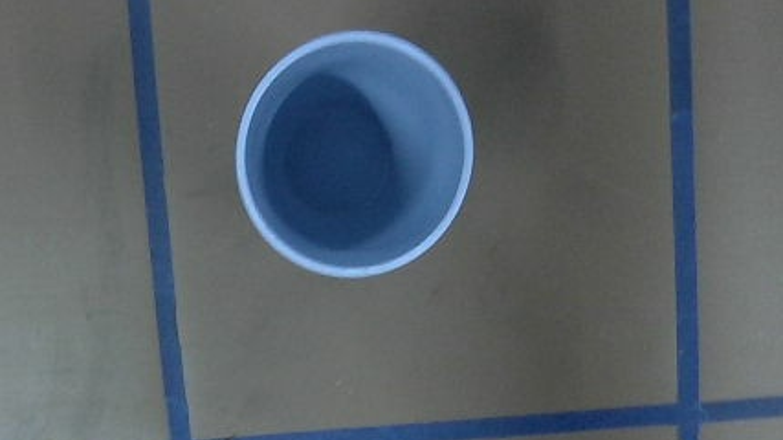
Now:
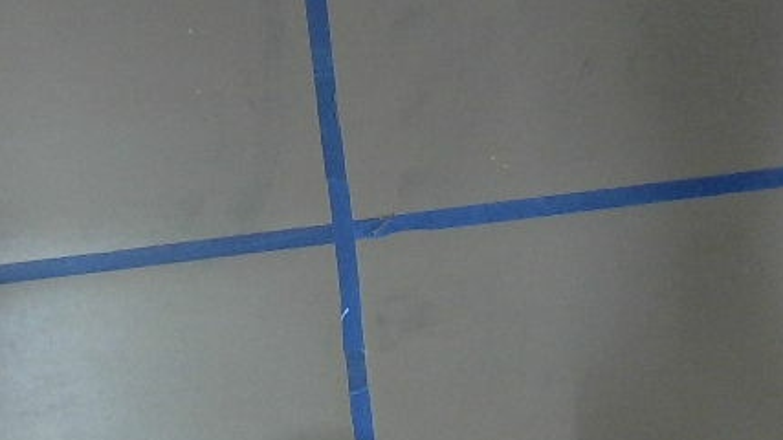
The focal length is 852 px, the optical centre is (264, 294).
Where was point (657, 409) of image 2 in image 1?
out of view
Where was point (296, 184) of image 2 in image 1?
[133, 401]
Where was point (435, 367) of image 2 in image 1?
out of view
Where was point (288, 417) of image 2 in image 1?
out of view
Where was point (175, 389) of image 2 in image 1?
out of view
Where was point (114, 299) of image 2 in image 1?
out of view
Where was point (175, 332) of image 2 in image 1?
out of view
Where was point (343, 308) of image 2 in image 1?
out of view
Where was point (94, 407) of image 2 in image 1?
out of view
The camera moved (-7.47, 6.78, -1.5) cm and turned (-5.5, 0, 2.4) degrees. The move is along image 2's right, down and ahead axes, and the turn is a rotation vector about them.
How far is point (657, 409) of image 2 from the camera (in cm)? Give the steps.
In image 1: out of view, so can't triangulate
Depth ≈ 43.5 cm
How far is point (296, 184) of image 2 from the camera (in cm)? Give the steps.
In image 1: (133, 401)
Lens distortion: small
With the camera's turn undone = (133, 401) rotated by (5.5, 0, -2.4) degrees = (137, 324)
Shift in x = 137 - 296 = -159 px
Pixels from centre = 137 - 264 = -127 px
Depth = (focal length * move right - pixels from centre * move ahead) / shift = (852 * (-7.47) - (-127) * (-1.5)) / (-159) = (-6364.44 - 190.5) / (-159) = -6554.94 / (-159) = 41.2 cm
